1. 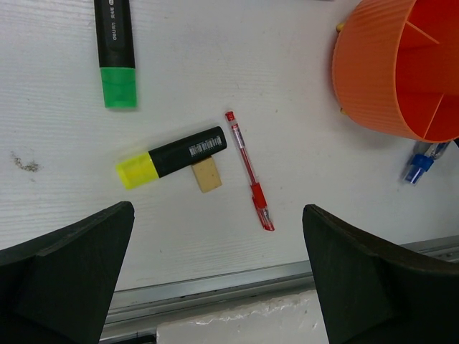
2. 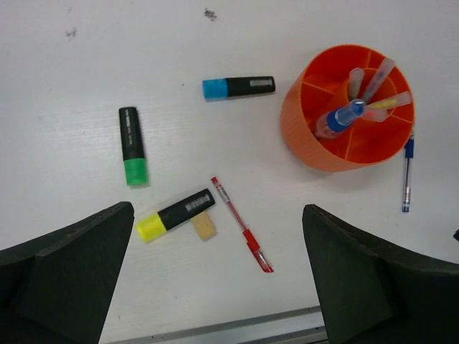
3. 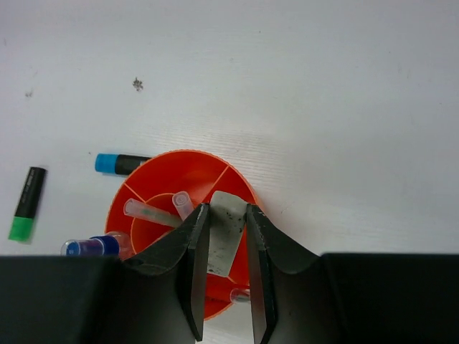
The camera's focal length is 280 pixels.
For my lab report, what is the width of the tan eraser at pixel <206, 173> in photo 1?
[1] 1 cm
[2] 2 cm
2

